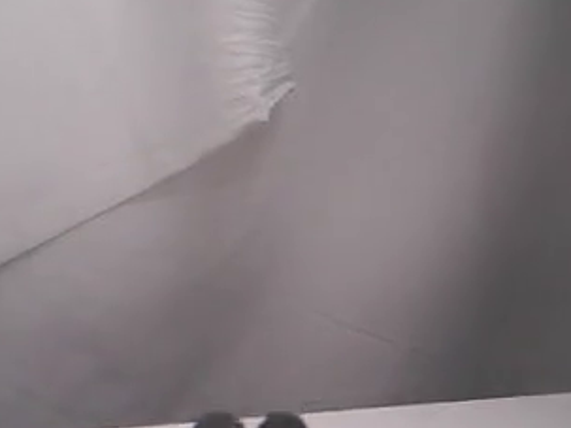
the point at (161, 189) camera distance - 89.0 centimetres
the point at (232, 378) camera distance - 94.5 centimetres
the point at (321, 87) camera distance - 88.3 centimetres
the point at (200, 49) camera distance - 86.0 centimetres
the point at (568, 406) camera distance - 72.1 centimetres
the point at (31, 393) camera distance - 92.8 centimetres
